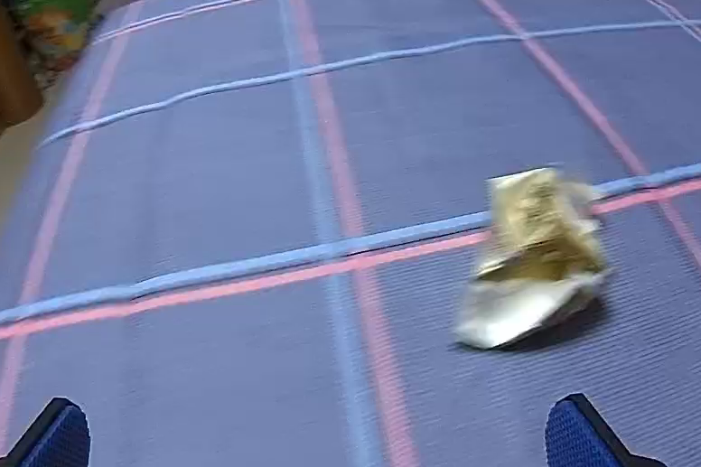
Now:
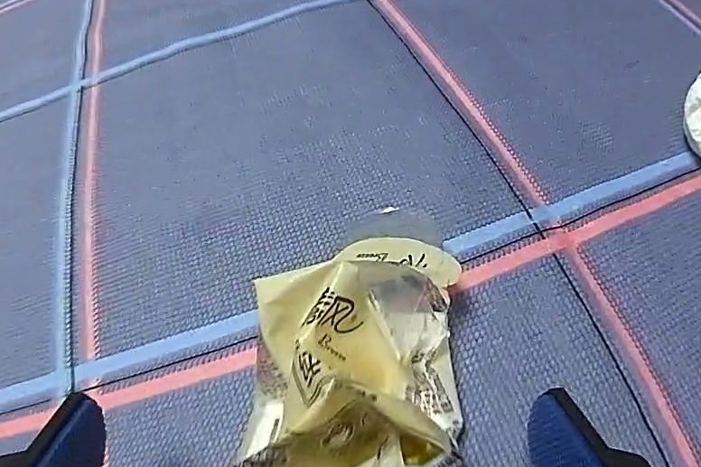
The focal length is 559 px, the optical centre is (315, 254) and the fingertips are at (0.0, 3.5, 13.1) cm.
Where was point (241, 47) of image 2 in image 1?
[431, 61]
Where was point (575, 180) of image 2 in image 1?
[665, 163]
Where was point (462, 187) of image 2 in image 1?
[593, 159]
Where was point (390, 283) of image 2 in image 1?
[568, 188]
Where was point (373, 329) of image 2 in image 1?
[565, 204]
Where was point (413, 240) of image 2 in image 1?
[572, 178]
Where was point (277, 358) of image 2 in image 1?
[504, 219]
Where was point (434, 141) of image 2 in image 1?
[574, 131]
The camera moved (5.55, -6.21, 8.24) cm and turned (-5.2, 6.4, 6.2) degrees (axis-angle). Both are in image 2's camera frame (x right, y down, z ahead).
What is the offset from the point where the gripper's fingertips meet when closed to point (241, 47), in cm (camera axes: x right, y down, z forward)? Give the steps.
Match in image 1: (431, 61)
Lens distortion: too large to triangulate
Depth by eye ≈ 24.8 cm
Right of the camera ≈ -3.5 cm
Down from the camera ≈ -9.7 cm
Offset = (right, down, depth) - fingertips = (-3.5, -9.7, 24.8) - (0.0, 3.5, 13.1) = (-3.5, -13.2, 11.7) cm
Is that point where the fingertips would close? no
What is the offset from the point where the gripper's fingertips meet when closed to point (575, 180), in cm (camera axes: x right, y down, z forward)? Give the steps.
Match in image 1: (665, 163)
Lens distortion: too large to triangulate
Depth by eye ≈ 17.4 cm
Right of the camera ≈ 8.8 cm
Down from the camera ≈ -2.5 cm
Offset = (right, down, depth) - fingertips = (8.8, -2.5, 17.4) - (0.0, 3.5, 13.1) = (8.8, -6.0, 4.3) cm
Is that point where the fingertips would close? no
